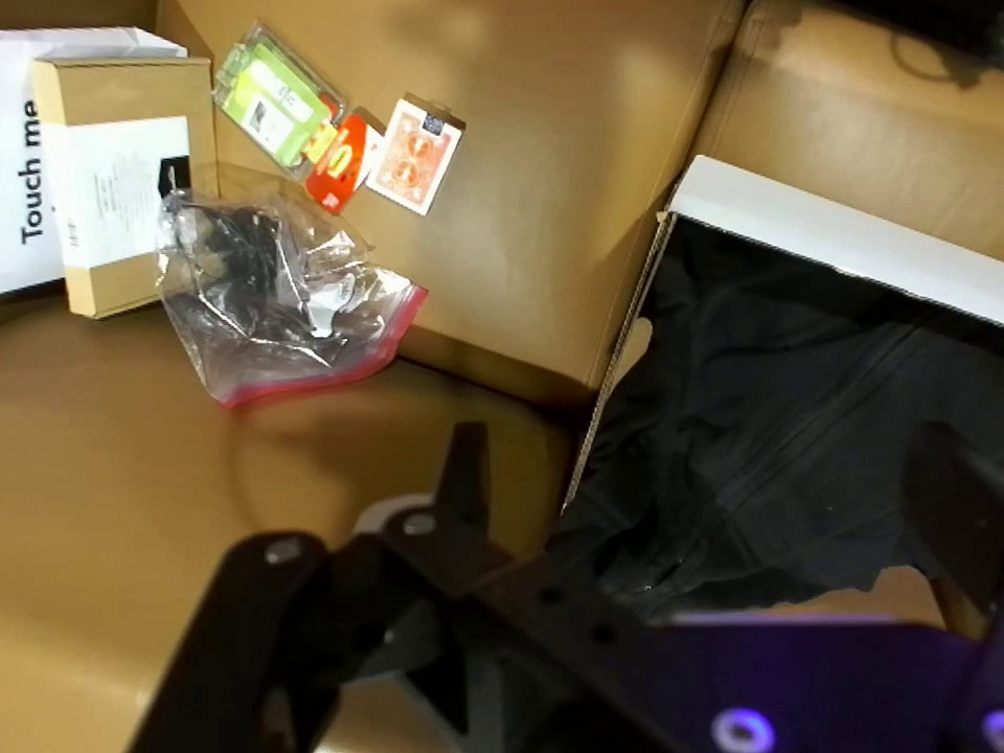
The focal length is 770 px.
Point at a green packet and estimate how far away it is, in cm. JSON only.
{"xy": [272, 95], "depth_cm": 78.1}
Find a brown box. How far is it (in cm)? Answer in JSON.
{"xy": [128, 111], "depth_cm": 71.7}
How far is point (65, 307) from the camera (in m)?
0.808
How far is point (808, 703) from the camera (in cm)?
8.3
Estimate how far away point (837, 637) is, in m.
0.095
